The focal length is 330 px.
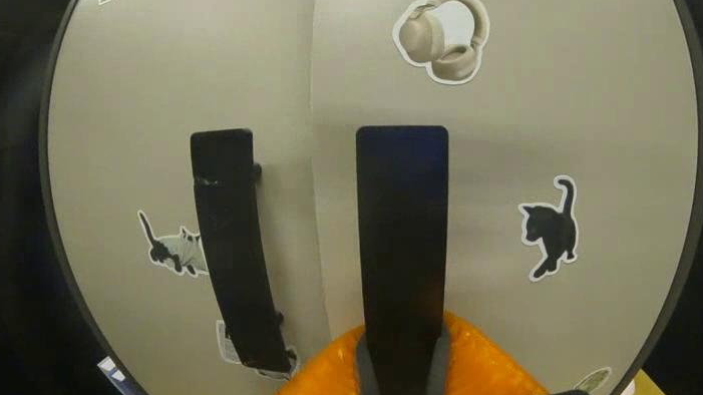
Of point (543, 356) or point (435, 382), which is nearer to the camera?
point (435, 382)

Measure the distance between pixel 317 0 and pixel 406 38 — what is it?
5.8 cm

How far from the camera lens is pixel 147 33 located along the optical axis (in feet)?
0.542

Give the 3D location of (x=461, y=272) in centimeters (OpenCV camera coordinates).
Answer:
(5.9, 4.7, 16.3)

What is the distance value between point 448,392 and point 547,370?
0.167 m

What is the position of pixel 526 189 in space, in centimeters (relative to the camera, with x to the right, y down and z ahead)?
(9.3, -0.4, 15.2)

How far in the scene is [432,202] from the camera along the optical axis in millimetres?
106

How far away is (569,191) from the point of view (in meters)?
0.151

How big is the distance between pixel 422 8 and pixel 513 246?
0.157m

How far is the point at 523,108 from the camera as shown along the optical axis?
146 mm

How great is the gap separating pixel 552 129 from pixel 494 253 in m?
0.085

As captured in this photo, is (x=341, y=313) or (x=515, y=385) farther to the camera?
(x=341, y=313)

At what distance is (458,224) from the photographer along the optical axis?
15.7 cm

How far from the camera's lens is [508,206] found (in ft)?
0.505

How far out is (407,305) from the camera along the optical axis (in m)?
0.114

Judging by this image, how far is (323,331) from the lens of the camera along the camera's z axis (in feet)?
0.624

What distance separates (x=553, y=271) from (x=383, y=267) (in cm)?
11.8

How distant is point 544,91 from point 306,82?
0.132m

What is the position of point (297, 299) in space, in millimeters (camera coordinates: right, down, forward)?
(-35, 72, 189)

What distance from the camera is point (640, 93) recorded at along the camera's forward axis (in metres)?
0.132
